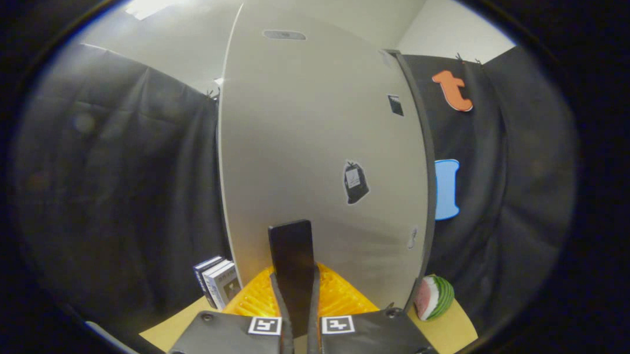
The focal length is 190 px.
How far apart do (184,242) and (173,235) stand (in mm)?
84

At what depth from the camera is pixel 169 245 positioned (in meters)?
0.631

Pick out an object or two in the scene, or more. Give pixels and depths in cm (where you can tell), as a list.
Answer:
- tan tabletop (454, 330)
- toy watermelon slice (435, 298): 43.7 cm
- dark strip (429, 163)
- flat black handle (290, 246)

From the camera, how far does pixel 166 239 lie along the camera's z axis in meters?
0.621

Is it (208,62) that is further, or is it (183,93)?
(208,62)

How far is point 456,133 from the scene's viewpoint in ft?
2.203

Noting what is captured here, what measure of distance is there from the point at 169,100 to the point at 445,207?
1.443 metres

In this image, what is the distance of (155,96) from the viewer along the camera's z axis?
22.68 inches

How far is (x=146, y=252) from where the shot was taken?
0.495 m

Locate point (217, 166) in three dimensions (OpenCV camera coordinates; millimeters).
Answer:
(-569, -76, 1025)

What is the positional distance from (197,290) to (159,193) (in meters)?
0.590

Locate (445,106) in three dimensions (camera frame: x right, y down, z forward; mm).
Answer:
(605, -380, 672)

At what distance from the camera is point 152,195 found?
59.8 cm

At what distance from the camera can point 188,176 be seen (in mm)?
829

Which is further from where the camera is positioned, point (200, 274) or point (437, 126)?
point (437, 126)

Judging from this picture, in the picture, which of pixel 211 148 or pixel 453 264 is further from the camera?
pixel 211 148

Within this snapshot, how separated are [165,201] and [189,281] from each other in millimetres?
479

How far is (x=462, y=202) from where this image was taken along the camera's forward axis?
0.684m
